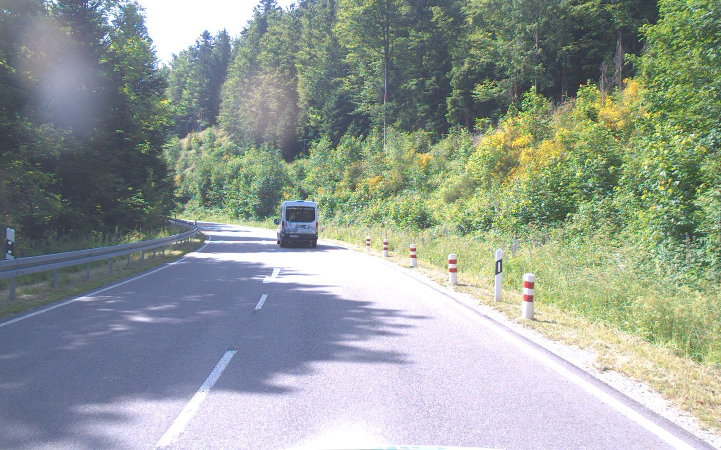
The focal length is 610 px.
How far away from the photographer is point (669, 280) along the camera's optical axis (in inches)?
434

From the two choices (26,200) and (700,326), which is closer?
(700,326)

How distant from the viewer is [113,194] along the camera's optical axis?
37.0m

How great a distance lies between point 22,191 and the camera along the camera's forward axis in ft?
109

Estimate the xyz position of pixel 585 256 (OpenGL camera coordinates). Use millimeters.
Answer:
(5684, -877, -15758)

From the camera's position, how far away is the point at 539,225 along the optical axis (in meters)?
20.4

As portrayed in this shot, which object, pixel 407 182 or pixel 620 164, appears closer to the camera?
pixel 620 164

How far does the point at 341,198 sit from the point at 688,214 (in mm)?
49492

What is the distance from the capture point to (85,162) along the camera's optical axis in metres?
32.3

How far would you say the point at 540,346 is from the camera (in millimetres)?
7627

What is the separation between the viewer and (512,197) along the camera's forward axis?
22122mm

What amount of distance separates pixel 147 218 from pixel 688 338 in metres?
41.2

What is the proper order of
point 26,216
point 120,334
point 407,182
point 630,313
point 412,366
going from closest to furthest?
point 412,366, point 120,334, point 630,313, point 26,216, point 407,182

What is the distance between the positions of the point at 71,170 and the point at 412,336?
28.8 meters

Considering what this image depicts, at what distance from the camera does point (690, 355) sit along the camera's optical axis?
8.06m

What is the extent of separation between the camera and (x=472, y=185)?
43.1m

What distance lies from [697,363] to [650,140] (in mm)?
15132

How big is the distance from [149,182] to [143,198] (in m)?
1.22

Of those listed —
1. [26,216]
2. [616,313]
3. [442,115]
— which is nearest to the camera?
[616,313]

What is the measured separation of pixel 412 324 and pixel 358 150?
201 feet

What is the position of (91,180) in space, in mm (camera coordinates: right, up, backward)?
(-15548, 2211, -34279)

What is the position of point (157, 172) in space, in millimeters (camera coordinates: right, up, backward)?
(-16635, 3707, -48412)
